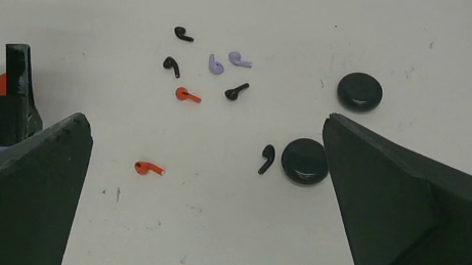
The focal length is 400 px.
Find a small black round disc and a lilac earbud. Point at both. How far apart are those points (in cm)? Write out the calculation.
Small black round disc: at (304, 156), depth ≈ 40.4 cm
Lilac earbud: at (236, 56), depth ≈ 50.8 cm
Difference across the image ≈ 12.3 cm
Depth difference = 50.8 - 40.4 = 10.4 cm
Total distance = √(difference across the image² + depth difference²) = √(12.3² + 10.4²) = 16.1 cm
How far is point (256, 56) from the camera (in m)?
0.513
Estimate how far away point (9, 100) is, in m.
0.380
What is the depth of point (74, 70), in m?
0.532
